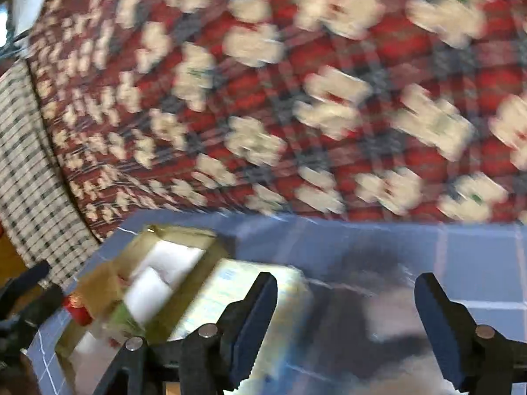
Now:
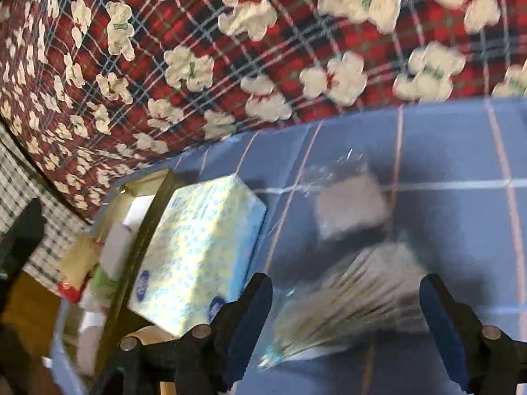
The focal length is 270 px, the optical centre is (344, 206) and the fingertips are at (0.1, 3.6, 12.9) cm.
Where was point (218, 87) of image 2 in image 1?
[279, 169]
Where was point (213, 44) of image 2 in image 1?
[285, 128]
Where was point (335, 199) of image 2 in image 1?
[385, 306]
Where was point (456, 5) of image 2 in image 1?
[509, 144]
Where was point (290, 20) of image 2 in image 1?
[366, 129]
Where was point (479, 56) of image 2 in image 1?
[517, 189]
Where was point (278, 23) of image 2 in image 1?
[356, 129]
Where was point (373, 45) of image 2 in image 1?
[432, 168]
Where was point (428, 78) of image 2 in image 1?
[471, 202]
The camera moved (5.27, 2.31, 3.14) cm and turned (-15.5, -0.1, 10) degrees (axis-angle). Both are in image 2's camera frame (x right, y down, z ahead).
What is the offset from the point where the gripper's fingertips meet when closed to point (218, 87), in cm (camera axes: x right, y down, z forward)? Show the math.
Same point in image 1: (279, 169)
Lens distortion: too large to triangulate
Estimated depth ≈ 26.8 cm
Right of the camera ≈ -14.7 cm
Down from the camera ≈ -13.9 cm
Offset = (right, down, depth) - fingertips = (-14.7, -13.9, 26.8) - (0.1, 3.6, 12.9) = (-14.8, -17.5, 13.9) cm
Is that point where the fingertips would close? no
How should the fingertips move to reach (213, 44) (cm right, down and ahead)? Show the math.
Same point in image 1: (285, 128)
Lens distortion: too large to triangulate
Estimated depth ≈ 21.6 cm
Right of the camera ≈ -13.4 cm
Down from the camera ≈ -16.6 cm
Offset = (right, down, depth) - fingertips = (-13.4, -16.6, 21.6) - (0.1, 3.6, 12.9) = (-13.5, -20.2, 8.7) cm
Is that point where the fingertips would close? no
